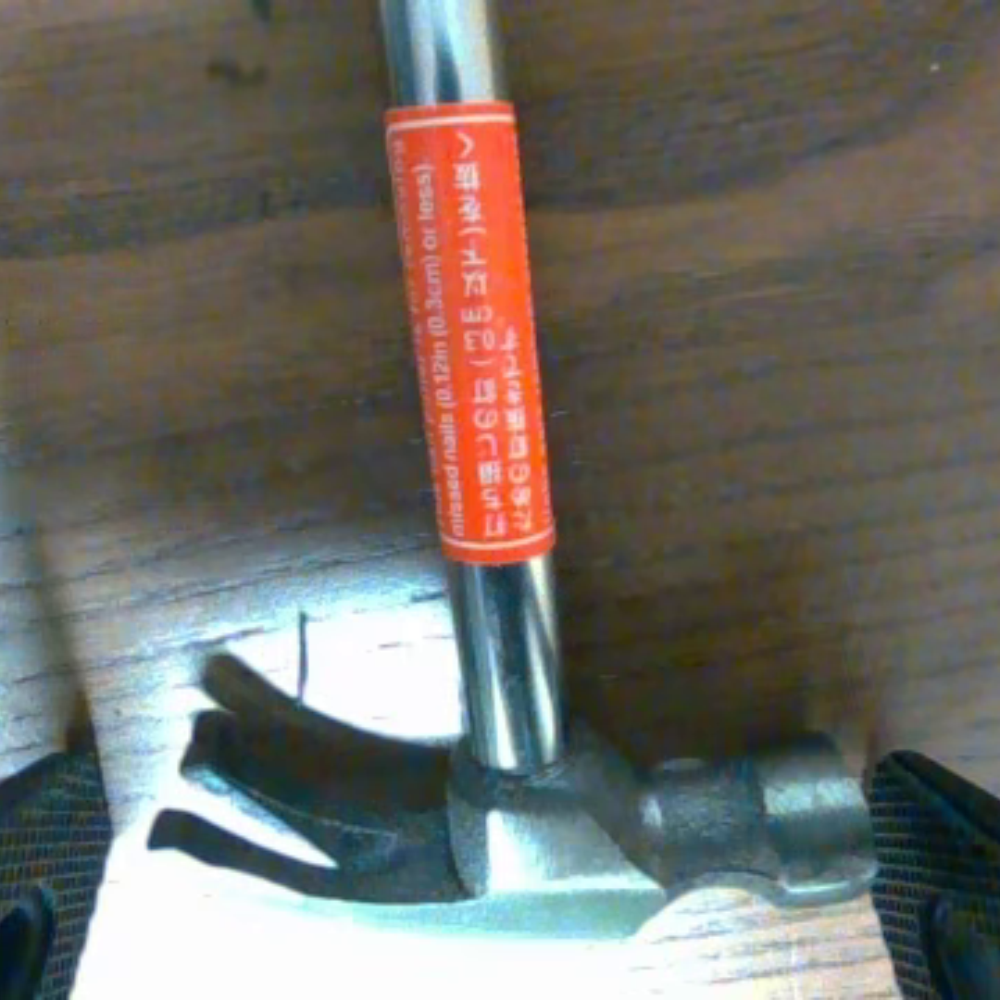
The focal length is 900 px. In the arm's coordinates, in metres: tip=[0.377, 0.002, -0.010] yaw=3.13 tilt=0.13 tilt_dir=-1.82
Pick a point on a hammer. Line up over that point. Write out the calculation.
Hammer: pixel (506, 834)
Where the gripper would land: (476, 827)
Offset right in the picture ≈ 0.003 m
Offset up in the picture ≈ 0.009 m
Picture right, in the arm's axes = (cos(yaw), sin(yaw)) = (cos(3.13), sin(3.13)) = (-1.000, 0.012)
Picture up, in the arm's axes = (-sin(yaw), cos(yaw)) = (-0.012, -1.000)
Move = offset right × picture right + offset up × picture up = 0.003 × (-1.000, 0.012) + 0.009 × (-0.012, -1.000) = (-0.003, -0.009) m
Target = tip + move = (0.377, 0.002) + (-0.003, -0.009) = (0.374, -0.007) m
Length of the move = √((-0.003)² + (-0.009)²) = 0.009 m
Lined up already (within 0.02 m)? 0.009 < 0.02, so yes
